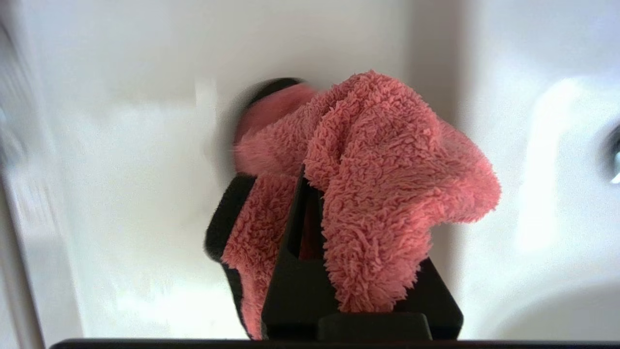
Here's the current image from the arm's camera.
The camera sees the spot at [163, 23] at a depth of nineteen centimetres.
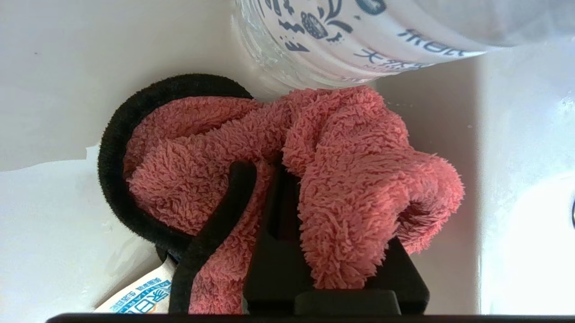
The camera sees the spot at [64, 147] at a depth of thirteen centimetres.
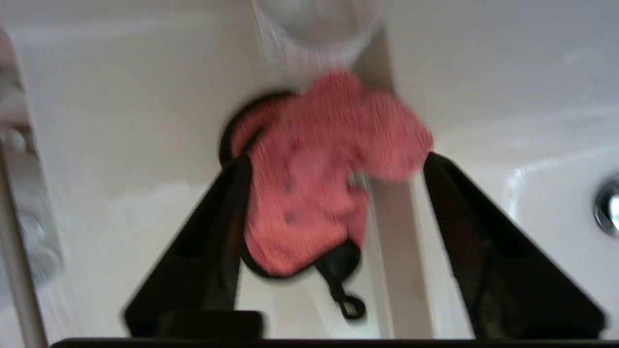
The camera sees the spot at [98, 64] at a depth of twenty-two centimetres.
